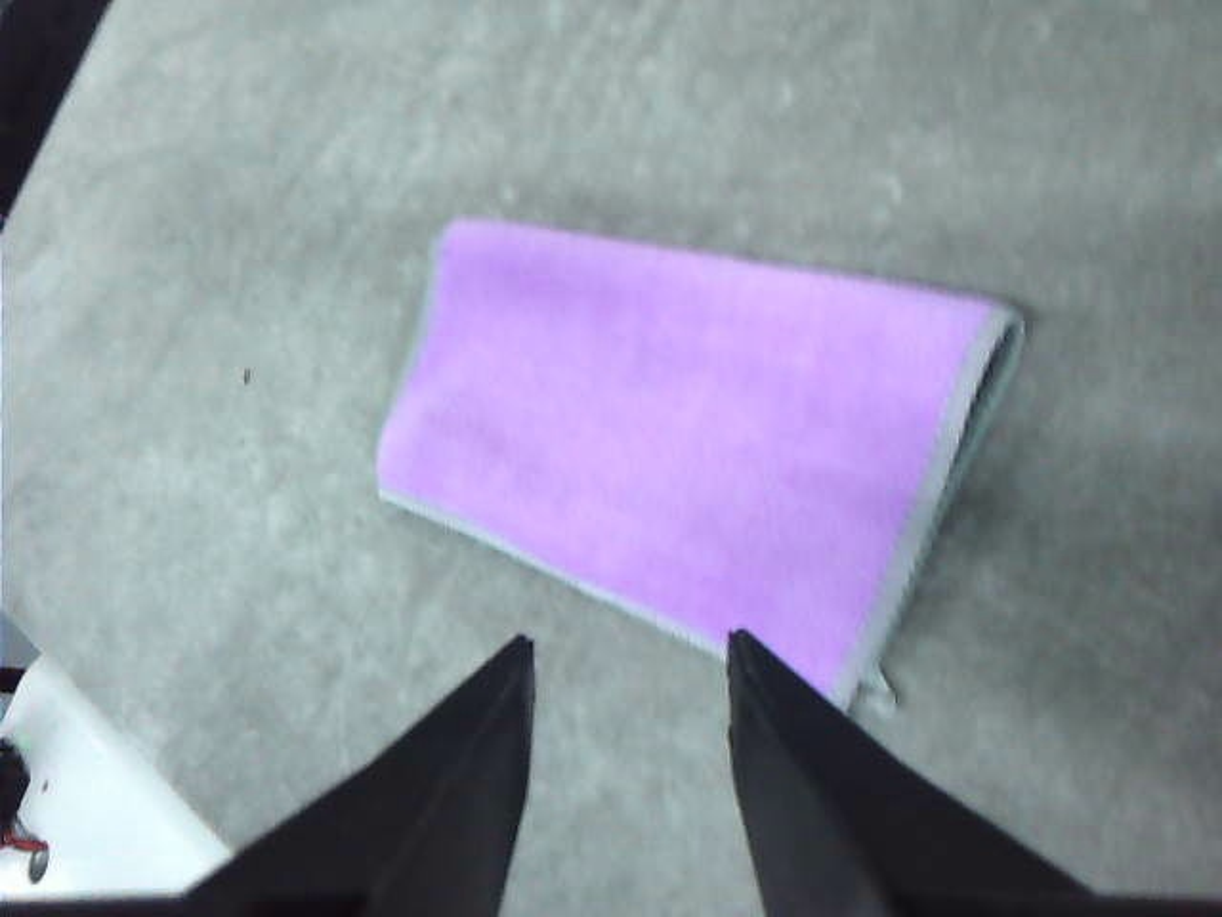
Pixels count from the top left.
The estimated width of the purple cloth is 12 centimetres.
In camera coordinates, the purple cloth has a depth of 28 centimetres.
